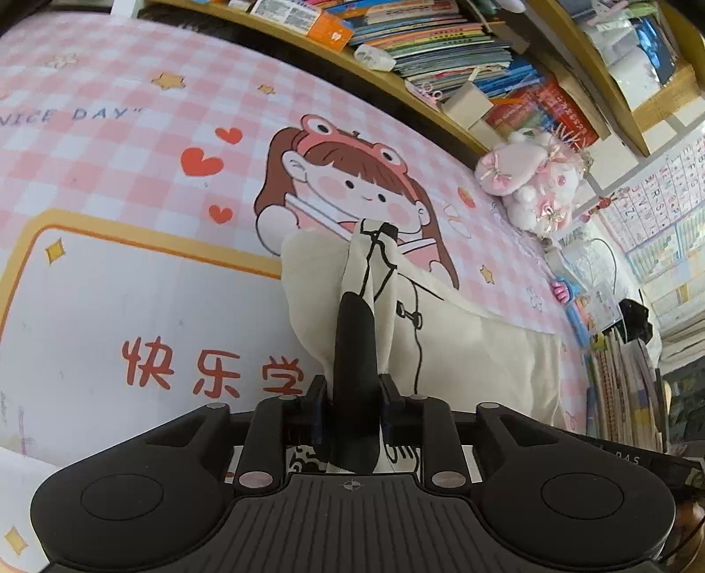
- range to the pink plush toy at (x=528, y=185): 45.5 cm
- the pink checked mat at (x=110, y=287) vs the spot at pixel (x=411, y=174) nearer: The pink checked mat at (x=110, y=287)
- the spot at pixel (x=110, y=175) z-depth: 15.6 cm
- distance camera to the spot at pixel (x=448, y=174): 43.4 cm
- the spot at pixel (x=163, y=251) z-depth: 16.1 cm
